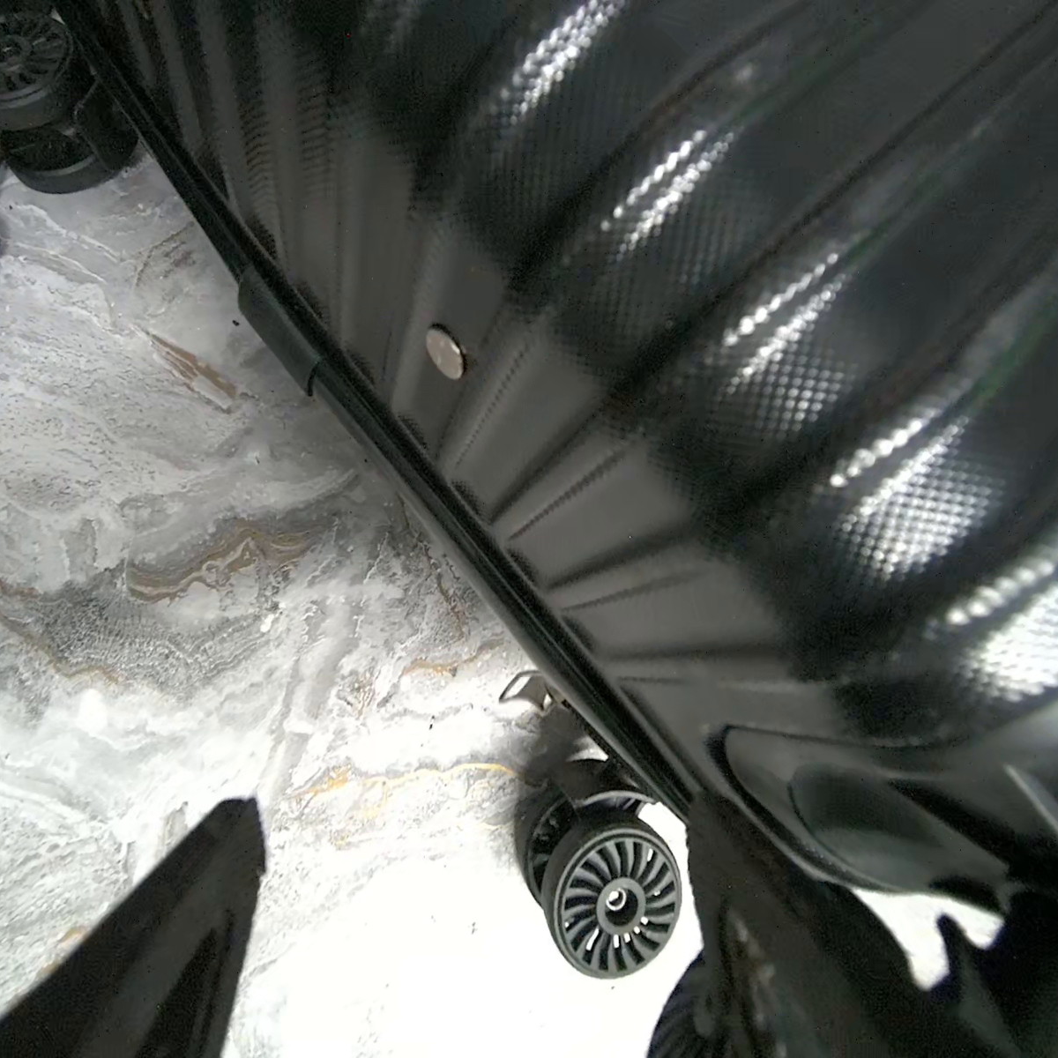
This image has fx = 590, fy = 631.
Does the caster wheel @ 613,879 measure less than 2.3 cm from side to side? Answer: nope
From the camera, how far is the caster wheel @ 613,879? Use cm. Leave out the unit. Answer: 22.1
